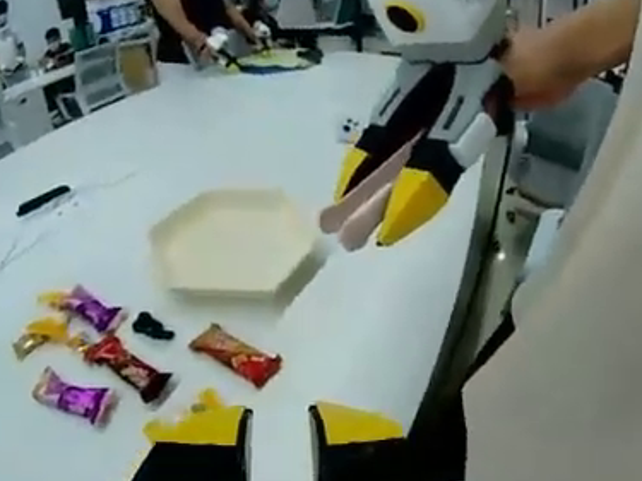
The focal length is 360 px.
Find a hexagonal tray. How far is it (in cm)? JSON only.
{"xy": [233, 243], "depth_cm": 45.9}
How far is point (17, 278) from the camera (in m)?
0.427
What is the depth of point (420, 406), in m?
0.271
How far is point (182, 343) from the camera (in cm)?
34.1
